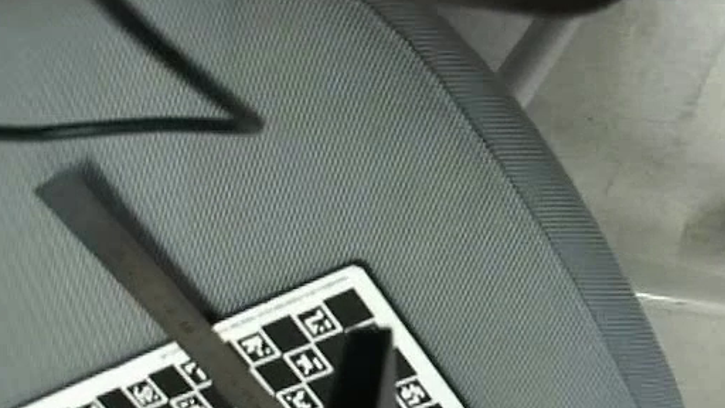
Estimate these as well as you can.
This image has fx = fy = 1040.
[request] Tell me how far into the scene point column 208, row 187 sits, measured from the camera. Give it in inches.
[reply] Approx. 20.0 inches.
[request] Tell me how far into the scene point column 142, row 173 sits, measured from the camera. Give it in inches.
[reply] Approx. 20.3 inches.
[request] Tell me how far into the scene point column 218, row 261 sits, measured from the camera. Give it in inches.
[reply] Approx. 20.7 inches.
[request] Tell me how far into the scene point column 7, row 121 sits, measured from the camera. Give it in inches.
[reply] Approx. 20.9 inches.
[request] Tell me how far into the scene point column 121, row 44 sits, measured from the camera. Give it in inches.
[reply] Approx. 19.4 inches.
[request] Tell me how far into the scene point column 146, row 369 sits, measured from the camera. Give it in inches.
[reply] Approx. 22.4 inches.
